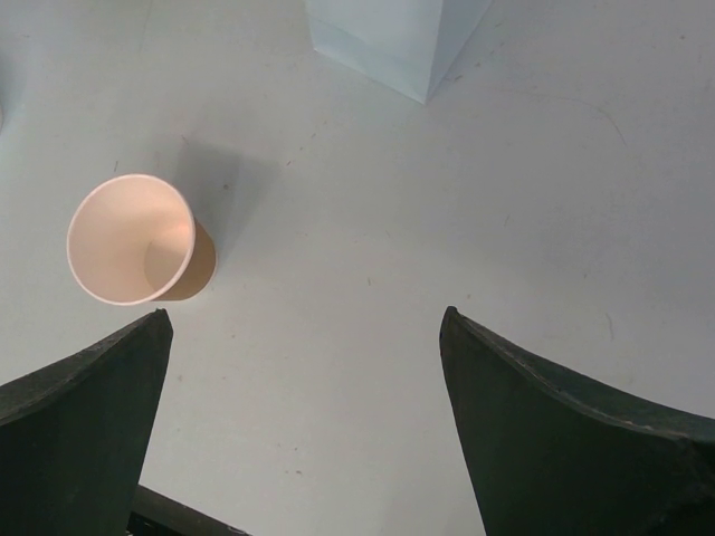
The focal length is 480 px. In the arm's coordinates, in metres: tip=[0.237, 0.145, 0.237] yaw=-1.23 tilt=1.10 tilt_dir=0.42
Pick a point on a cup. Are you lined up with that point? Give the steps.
Cup: at (141, 248)
Going straight down, the gripper lands at: (350, 348)
Offset right in the picture ≈ -0.171 m
Offset up in the picture ≈ 0.082 m
Picture right, in the arm's axes = (cos(yaw), sin(yaw)) = (cos(-1.23), sin(-1.23)) = (0.334, -0.942)
Picture up, in the arm's axes = (-sin(yaw), cos(yaw)) = (0.942, 0.334)
Move = offset right · picture right + offset up · picture up = -0.171 · (0.334, -0.942) + 0.082 · (0.942, 0.334) = (0.020, 0.188) m
Goal = tip + move = (0.237, 0.145) + (0.020, 0.188) = (0.257, 0.333) m
Length of the move = √(0.020² + 0.188²) = 0.189 m
Lined up (within 0.02 m)? 0.189 ≥ 0.02, so no
